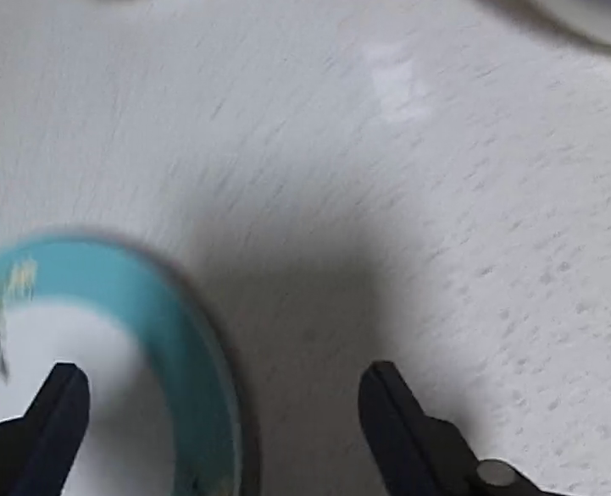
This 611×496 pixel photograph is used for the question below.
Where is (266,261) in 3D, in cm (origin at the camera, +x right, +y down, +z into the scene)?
(-1.6, 0.6, 22.0)

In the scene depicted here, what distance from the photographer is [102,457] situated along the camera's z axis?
0.601 ft

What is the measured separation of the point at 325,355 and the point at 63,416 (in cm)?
12.1

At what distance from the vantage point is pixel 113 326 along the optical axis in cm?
20.9

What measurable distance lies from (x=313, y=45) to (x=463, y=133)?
9.7 cm

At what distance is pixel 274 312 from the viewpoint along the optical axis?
20.9 cm

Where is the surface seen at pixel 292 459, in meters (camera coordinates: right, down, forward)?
(-0.003, 0.078, 0.181)

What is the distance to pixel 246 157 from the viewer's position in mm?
245

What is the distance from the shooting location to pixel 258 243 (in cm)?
22.4

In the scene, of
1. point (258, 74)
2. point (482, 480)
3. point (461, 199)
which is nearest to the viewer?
point (482, 480)

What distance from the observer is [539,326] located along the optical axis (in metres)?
0.189

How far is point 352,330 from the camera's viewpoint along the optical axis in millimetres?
202

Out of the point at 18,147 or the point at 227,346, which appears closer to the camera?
the point at 227,346

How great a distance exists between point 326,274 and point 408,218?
0.138 ft

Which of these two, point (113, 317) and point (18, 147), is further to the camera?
point (18, 147)

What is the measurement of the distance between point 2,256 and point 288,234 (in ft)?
0.490

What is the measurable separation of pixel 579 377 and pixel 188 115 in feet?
0.736

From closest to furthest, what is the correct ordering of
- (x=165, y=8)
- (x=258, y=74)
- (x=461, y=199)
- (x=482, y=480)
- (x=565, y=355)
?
(x=482, y=480), (x=565, y=355), (x=461, y=199), (x=258, y=74), (x=165, y=8)

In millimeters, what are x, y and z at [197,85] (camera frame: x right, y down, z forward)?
(-58, -90, 271)

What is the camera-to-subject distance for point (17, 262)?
0.231 metres

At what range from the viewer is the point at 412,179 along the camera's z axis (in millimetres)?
224

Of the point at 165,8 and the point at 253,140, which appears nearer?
the point at 253,140
